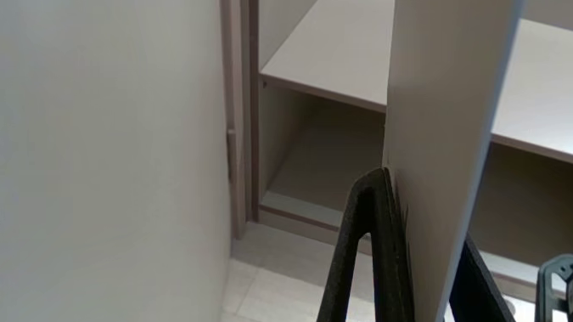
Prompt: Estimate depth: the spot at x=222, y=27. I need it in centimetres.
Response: Roughly 88.3 cm.

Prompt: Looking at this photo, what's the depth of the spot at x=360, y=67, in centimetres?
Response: Roughly 103.3 cm.

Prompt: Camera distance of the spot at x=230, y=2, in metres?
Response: Roughly 0.861 m.

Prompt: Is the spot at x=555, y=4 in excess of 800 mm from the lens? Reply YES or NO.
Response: YES.

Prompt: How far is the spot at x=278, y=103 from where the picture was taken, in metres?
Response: Roughly 1.144 m.

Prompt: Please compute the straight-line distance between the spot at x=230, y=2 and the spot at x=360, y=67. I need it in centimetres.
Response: Roughly 28.4 cm.

